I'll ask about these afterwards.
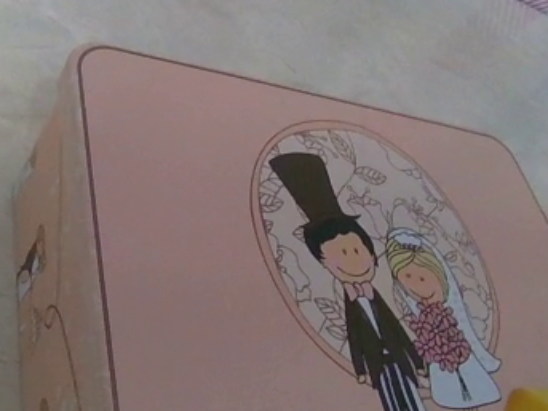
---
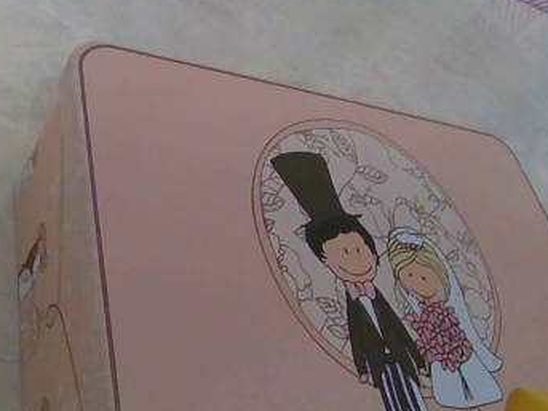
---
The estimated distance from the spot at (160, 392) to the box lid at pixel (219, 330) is 0.028 m.
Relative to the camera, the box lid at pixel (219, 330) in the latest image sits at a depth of 0.184 m.
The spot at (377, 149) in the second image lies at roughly 0.278 m from the camera.
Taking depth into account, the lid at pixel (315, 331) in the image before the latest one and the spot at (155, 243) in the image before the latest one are 0.059 m apart.
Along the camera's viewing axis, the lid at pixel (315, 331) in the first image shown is 0.206 m out.
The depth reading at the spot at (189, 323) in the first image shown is 0.179 m.
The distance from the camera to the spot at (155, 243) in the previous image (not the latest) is 0.187 m.
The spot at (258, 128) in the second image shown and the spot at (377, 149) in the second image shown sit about 0.063 m from each other.
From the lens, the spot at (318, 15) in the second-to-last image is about 0.498 m away.
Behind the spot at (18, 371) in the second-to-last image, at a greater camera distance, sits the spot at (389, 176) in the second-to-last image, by 0.048 m.
